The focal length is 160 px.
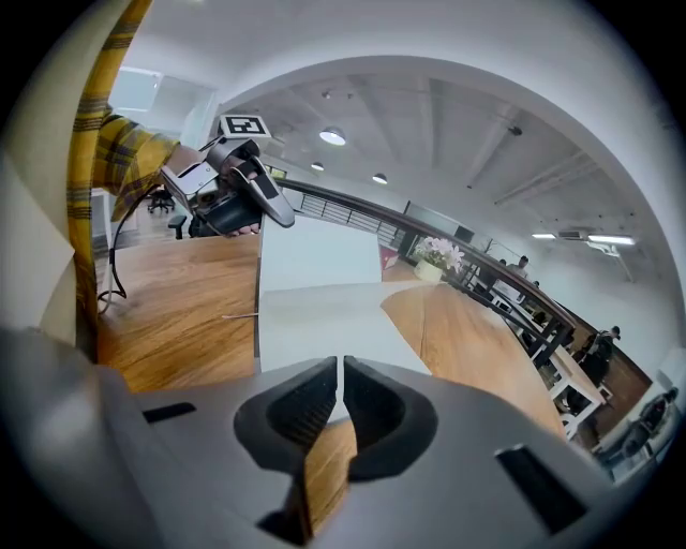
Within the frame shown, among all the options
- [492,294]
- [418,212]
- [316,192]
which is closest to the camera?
[316,192]

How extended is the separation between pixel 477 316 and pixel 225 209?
2.539ft

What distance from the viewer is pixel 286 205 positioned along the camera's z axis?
0.667 feet

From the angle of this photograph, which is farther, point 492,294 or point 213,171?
point 492,294

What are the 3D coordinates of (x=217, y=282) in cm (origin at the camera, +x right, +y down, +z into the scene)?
(-20.0, 0.9, 22.0)

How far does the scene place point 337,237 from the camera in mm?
244

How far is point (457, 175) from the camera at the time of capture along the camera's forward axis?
12.042ft

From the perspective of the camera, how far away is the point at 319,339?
19.6 centimetres

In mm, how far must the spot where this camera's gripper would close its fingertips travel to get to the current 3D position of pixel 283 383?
45

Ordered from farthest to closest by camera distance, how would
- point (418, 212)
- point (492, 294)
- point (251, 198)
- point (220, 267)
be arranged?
point (418, 212) > point (492, 294) > point (220, 267) > point (251, 198)

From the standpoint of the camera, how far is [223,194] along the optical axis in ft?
0.62

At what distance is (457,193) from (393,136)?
2.58 metres

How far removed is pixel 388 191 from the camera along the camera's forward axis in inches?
201.57

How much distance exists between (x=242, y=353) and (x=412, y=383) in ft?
0.53

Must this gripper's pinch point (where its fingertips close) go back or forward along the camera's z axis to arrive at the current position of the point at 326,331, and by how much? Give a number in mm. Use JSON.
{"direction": "forward", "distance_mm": 104}

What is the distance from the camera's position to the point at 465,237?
4.74m

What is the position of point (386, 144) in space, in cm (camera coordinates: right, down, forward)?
(126.6, -384.6, 382.1)

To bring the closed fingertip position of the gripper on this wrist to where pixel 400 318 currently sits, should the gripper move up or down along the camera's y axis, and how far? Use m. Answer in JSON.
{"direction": "down", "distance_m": 0.032}

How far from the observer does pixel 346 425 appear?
11.6 centimetres

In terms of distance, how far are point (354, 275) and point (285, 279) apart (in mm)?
104

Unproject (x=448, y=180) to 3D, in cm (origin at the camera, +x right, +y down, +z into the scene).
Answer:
(321.6, -293.2, 396.8)

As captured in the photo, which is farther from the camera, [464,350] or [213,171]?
[464,350]

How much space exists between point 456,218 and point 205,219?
6.37 metres

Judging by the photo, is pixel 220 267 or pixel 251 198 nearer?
pixel 251 198

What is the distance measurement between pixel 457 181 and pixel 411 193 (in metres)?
1.52

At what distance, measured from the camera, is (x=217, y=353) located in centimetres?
13.2

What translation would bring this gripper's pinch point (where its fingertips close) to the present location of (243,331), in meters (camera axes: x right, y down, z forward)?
(-0.110, 0.012, 0.062)
